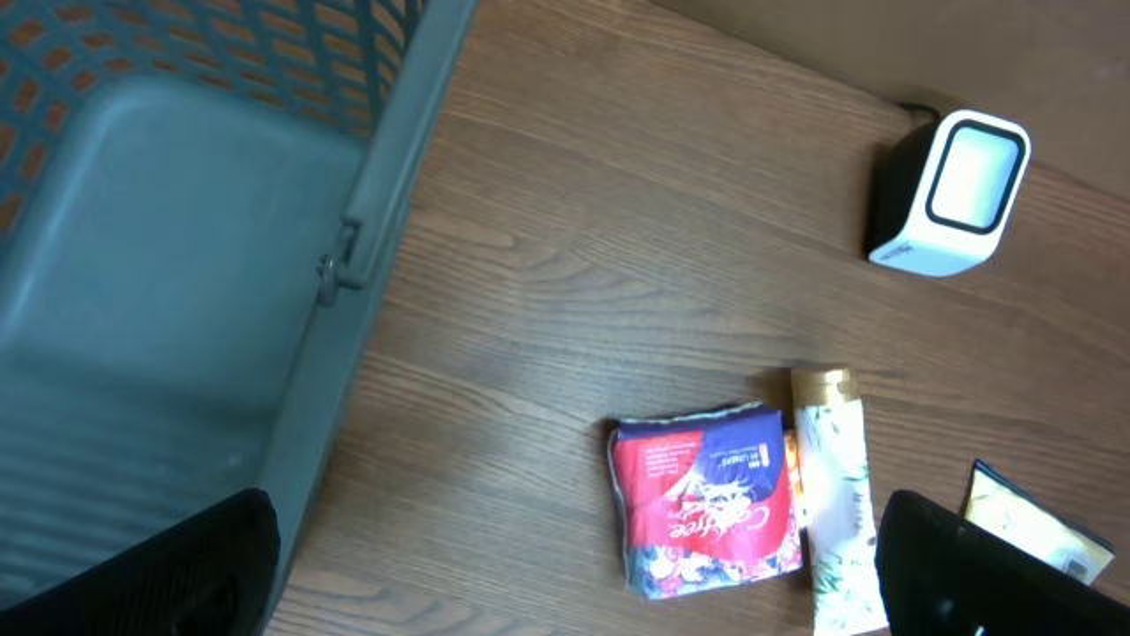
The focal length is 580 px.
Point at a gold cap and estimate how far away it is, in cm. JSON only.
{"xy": [821, 386], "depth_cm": 44.0}
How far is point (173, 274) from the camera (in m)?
0.395
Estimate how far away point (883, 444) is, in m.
0.507
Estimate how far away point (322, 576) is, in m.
0.412
